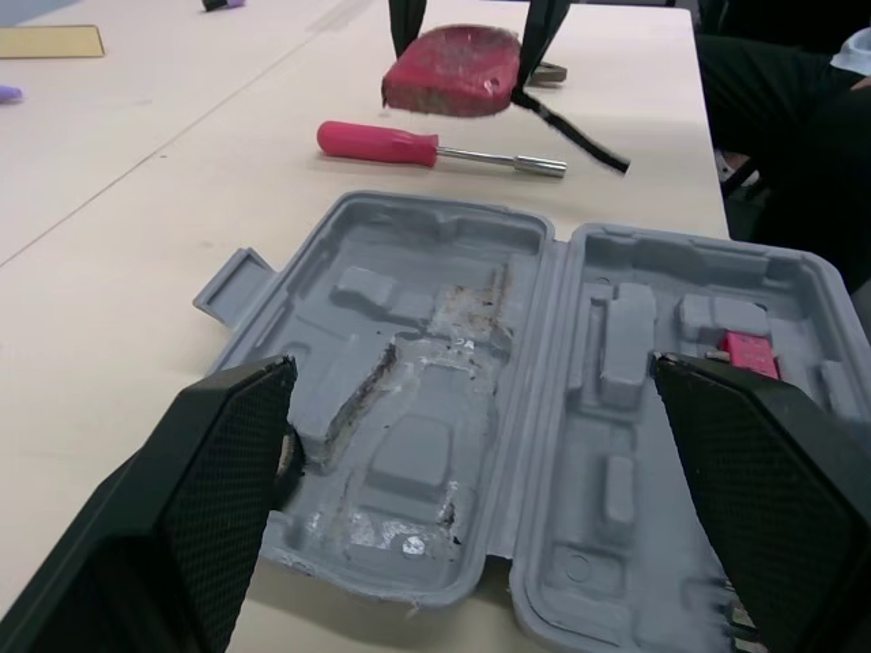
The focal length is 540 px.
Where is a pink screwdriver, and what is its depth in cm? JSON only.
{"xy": [340, 139], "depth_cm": 37.1}
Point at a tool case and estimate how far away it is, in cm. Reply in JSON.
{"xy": [477, 415], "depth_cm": 20.9}
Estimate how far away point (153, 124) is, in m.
0.431
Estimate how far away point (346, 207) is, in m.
0.293
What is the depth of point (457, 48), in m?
0.255
